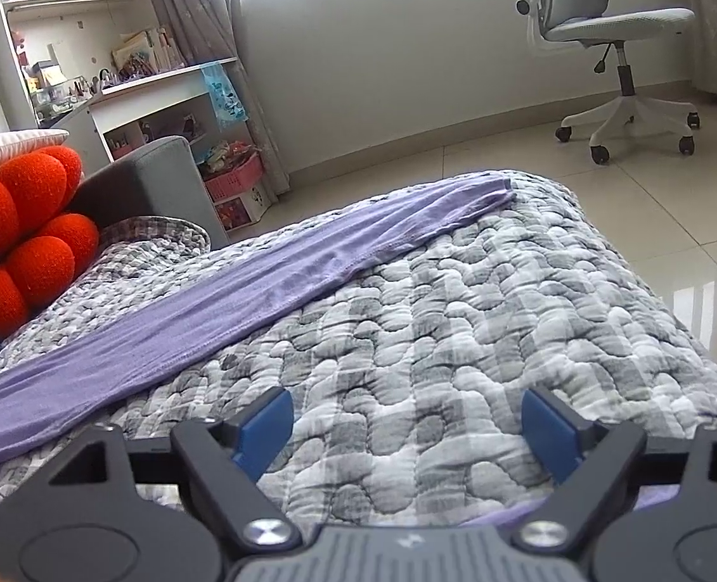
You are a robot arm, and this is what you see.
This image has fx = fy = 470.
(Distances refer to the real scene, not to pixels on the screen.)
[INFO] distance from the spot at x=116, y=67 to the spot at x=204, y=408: 209.5cm
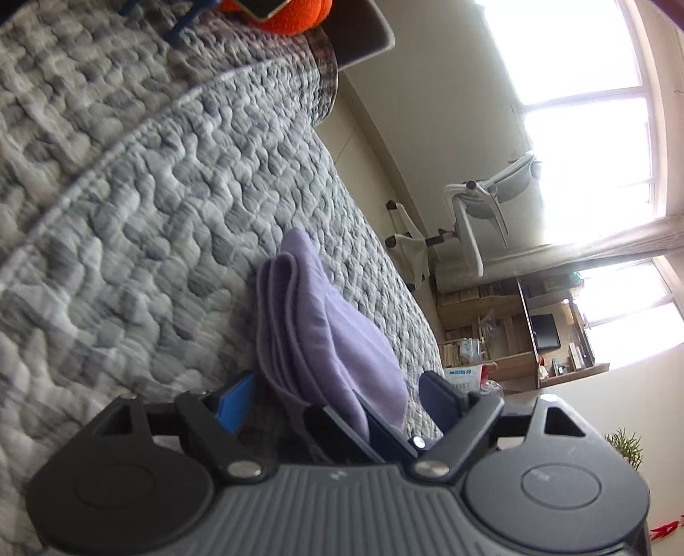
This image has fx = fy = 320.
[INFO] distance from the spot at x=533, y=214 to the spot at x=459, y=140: 81.8cm
